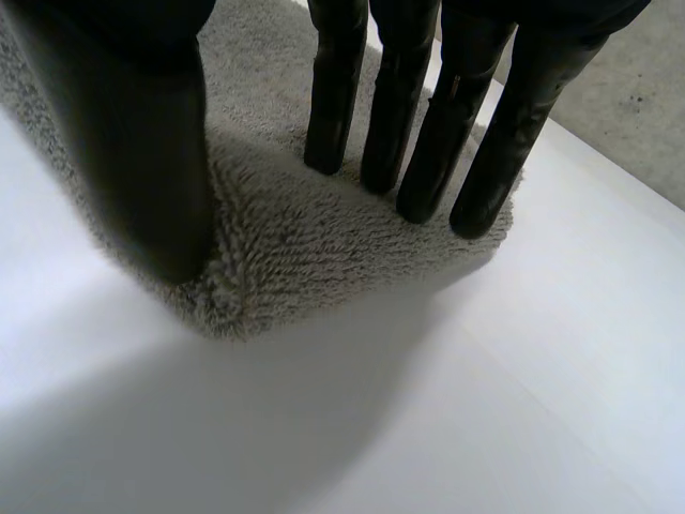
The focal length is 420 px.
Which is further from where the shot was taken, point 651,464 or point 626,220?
point 626,220

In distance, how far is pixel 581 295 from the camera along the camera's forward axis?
0.358m

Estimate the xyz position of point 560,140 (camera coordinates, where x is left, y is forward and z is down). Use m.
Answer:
(-0.294, 0.555, -0.149)

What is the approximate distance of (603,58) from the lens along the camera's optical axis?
0.559 metres

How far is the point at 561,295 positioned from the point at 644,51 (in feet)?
1.309

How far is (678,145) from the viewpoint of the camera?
0.536 meters

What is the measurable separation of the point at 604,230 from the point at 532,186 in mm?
87

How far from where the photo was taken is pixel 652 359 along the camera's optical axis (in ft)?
1.103

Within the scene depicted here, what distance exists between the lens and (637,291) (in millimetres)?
387

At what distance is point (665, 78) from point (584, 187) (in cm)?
19.4

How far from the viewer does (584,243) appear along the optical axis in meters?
0.409

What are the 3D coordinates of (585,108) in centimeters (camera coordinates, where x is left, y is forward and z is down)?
(-34.7, 58.7, -20.3)

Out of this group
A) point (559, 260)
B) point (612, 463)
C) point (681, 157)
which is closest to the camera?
point (612, 463)

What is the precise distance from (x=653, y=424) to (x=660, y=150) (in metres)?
0.414

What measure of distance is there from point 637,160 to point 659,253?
0.187m

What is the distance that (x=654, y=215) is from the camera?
50.3 cm

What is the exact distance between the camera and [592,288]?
36.8cm

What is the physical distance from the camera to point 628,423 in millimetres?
286

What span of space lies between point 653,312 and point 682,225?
211 millimetres

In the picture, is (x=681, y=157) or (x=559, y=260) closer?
(x=559, y=260)

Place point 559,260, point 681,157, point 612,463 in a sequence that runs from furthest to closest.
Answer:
point 681,157
point 559,260
point 612,463

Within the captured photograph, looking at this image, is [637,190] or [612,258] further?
[637,190]

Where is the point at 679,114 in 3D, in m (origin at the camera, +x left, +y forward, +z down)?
(-0.429, 0.527, -0.176)
